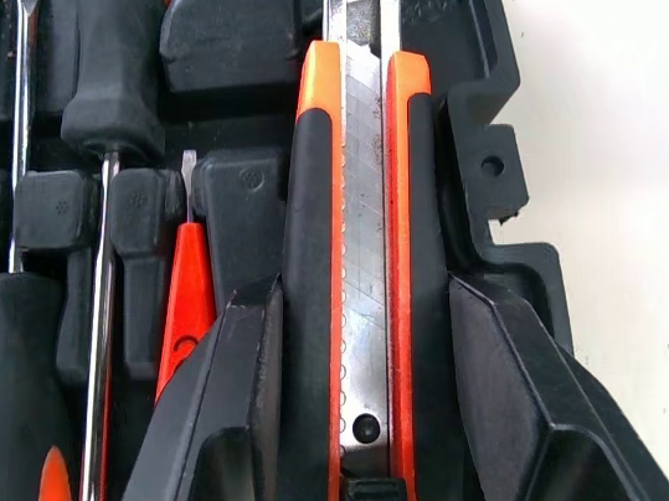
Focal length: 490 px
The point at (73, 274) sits 11.5 centimetres from the camera.
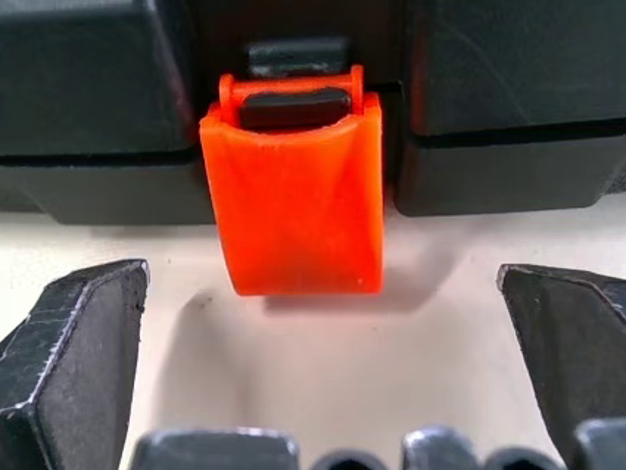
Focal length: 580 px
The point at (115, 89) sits 8.4 centimetres from the camera.
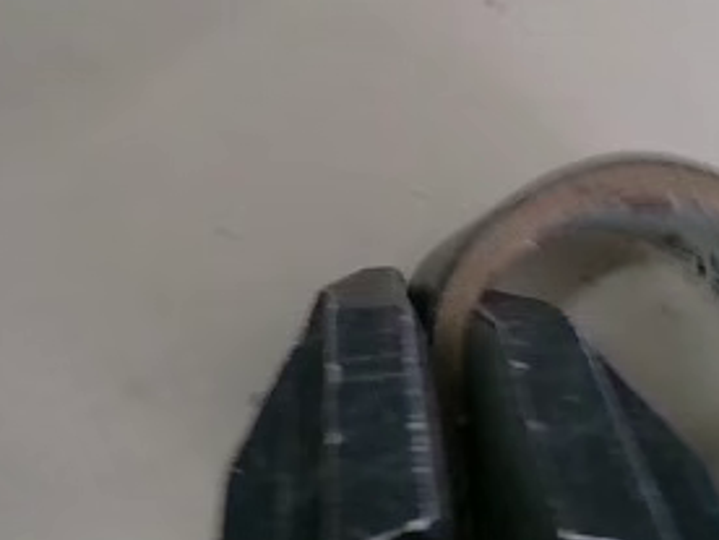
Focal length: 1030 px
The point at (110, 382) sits 11.3 centimetres from the camera.
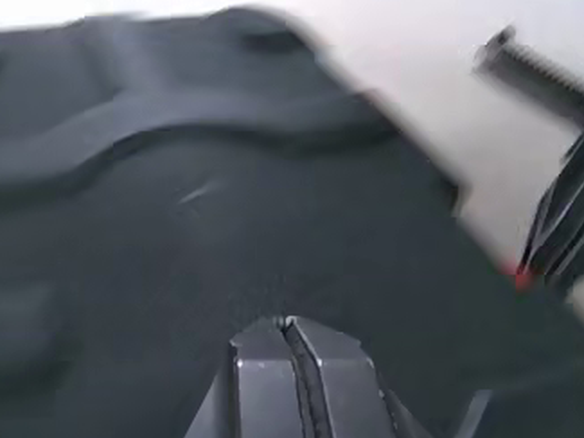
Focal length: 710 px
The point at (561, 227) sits 22.1 centimetres from the camera.
